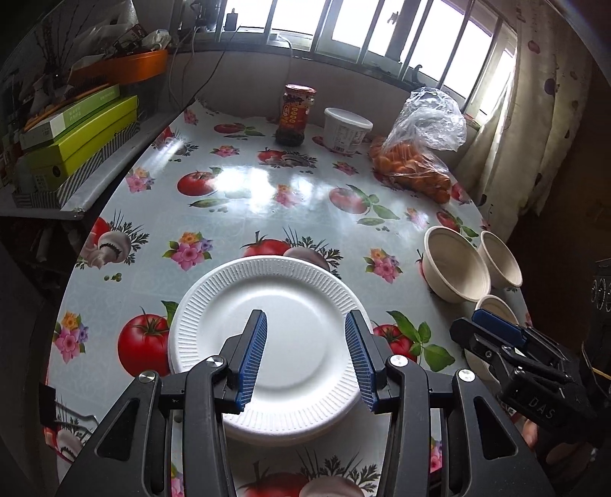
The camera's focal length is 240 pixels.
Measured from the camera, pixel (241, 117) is 56.2 centimeters away.
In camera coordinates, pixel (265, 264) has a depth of 23.9 centimeters.
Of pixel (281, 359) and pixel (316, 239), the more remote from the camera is pixel (316, 239).
